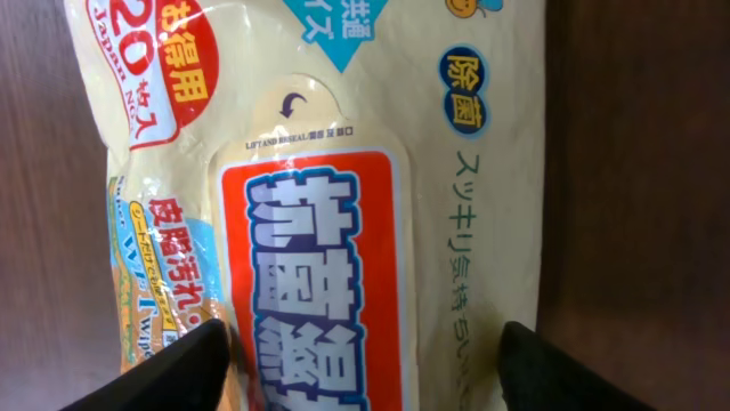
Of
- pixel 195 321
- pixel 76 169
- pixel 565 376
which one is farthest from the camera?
pixel 76 169

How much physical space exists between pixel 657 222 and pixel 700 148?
0.91 inches

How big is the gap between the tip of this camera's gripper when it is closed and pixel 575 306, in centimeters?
6.5

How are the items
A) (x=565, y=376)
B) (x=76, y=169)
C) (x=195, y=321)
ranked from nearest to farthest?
(x=565, y=376) < (x=195, y=321) < (x=76, y=169)

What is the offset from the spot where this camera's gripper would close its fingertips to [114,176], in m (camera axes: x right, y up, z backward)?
(-0.065, 0.042, -0.003)

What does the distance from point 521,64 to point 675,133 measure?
0.06 m

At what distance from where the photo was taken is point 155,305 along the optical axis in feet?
0.30

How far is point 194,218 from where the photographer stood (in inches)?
3.24

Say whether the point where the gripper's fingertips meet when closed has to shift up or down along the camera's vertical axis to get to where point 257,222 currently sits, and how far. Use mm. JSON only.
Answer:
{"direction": "up", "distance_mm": 31}

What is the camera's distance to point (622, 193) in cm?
10.5

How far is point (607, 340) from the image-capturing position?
0.11 metres

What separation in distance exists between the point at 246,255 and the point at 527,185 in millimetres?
62

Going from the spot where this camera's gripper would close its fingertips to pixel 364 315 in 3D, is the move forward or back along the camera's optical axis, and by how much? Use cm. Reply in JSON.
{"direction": "back", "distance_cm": 1.8}

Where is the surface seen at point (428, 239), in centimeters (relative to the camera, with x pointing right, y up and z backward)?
(1.3, -0.7, -7.4)

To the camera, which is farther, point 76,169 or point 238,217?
point 76,169

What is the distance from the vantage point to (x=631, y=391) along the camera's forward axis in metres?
0.11

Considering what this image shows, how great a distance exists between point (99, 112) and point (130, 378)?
0.232 feet

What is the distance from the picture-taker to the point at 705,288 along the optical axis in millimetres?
104

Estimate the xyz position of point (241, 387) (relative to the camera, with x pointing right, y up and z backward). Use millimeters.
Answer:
(-27, -41, -83)

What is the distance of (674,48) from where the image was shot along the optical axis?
102mm

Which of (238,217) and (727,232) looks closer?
(238,217)

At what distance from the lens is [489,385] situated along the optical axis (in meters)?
0.09

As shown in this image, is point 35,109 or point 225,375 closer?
point 225,375

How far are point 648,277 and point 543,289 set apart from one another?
0.03 meters

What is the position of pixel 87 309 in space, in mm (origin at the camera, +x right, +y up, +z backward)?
(-95, -37, -127)

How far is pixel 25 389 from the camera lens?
13.1cm
